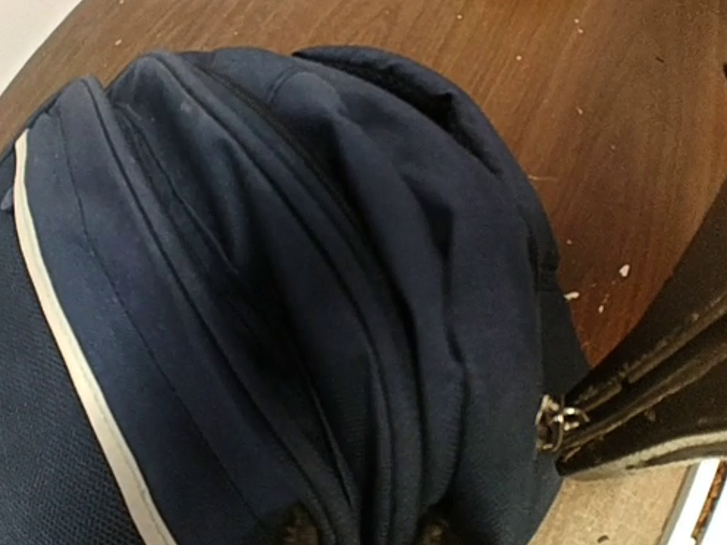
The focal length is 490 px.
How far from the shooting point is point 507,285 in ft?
0.328

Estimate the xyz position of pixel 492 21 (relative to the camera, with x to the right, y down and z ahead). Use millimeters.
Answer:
(93, -180, 317)

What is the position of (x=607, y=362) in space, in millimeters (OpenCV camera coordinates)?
(50, 18, 91)

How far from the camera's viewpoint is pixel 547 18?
309mm

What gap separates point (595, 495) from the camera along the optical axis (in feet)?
0.637

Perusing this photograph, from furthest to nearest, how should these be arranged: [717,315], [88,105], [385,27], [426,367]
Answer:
[385,27], [88,105], [426,367], [717,315]

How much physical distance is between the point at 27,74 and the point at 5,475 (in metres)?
0.513

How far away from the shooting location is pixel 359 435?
9.0cm

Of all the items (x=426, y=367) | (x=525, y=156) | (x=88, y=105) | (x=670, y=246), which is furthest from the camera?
(x=525, y=156)

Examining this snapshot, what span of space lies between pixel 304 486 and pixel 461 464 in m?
0.030

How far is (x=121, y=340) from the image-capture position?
118mm

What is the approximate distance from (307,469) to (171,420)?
0.124 ft

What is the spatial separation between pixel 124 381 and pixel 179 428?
0.022m

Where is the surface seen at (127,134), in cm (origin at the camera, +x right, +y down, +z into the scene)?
(-7.5, -4.4, 14.1)

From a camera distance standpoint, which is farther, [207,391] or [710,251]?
[207,391]

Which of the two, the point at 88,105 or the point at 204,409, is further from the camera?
the point at 88,105

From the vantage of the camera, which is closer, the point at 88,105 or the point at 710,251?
the point at 710,251

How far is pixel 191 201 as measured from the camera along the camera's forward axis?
123 mm

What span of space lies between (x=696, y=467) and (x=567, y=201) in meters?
0.154

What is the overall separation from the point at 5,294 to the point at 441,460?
16.0 cm

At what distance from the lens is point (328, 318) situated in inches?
3.83

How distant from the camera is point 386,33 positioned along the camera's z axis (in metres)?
0.331

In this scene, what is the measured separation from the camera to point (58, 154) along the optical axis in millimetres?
153
